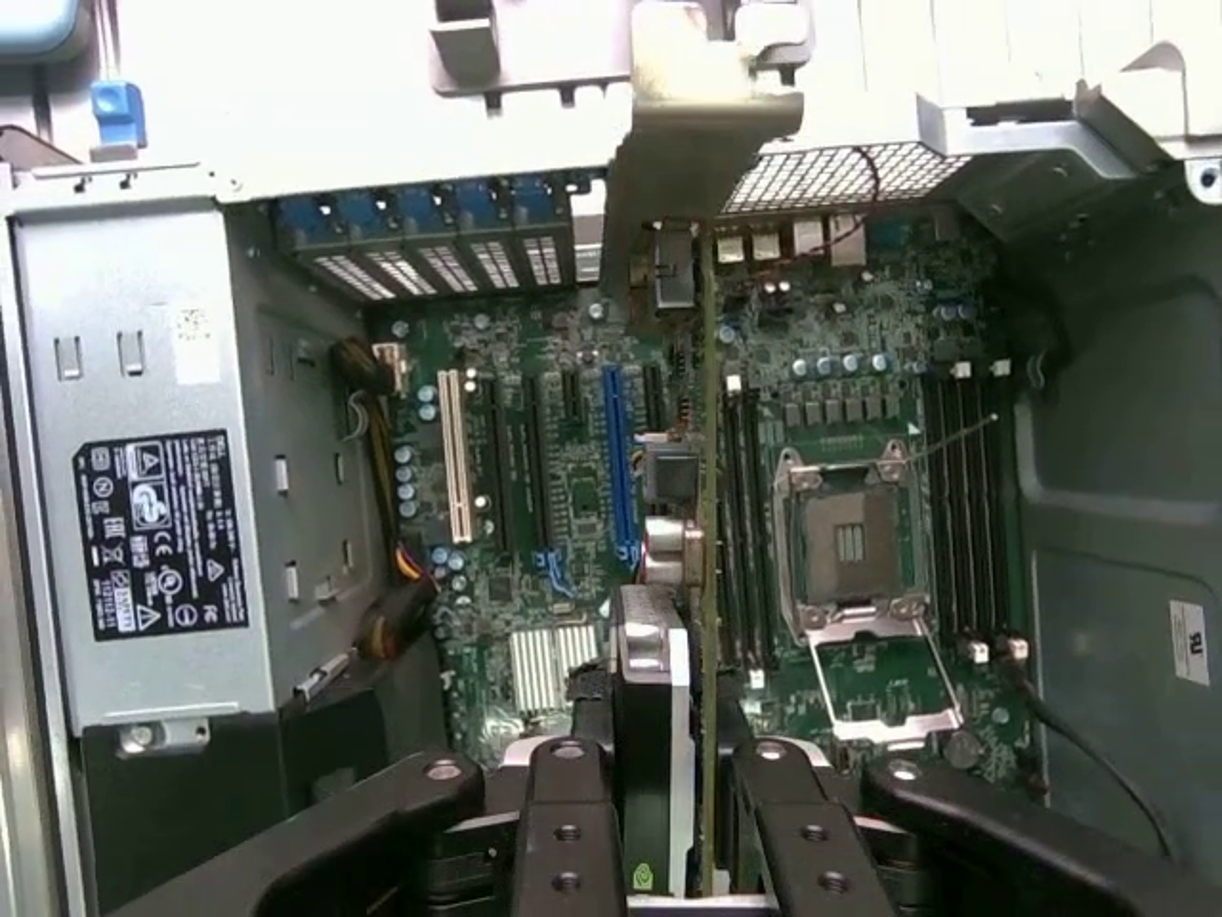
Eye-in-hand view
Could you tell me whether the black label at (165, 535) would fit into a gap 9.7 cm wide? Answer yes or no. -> yes
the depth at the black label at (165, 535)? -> Looking through the camera, the black label at (165, 535) is about 23.9 cm away.
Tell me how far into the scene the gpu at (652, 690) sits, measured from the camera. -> The gpu at (652, 690) sits 12.1 cm from the camera.
